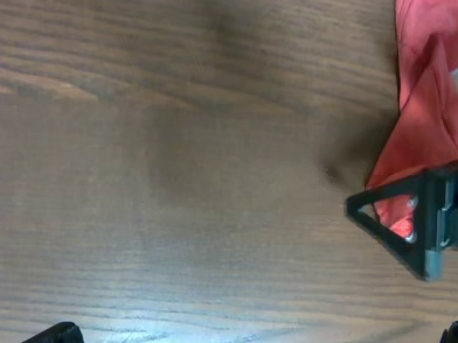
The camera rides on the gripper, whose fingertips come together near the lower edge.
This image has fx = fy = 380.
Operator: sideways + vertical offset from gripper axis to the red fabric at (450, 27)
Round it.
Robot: 0.18 meters right, then 0.07 meters up
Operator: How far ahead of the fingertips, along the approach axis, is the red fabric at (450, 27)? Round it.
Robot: 0.34 meters
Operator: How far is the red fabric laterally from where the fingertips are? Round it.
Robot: 0.18 meters right
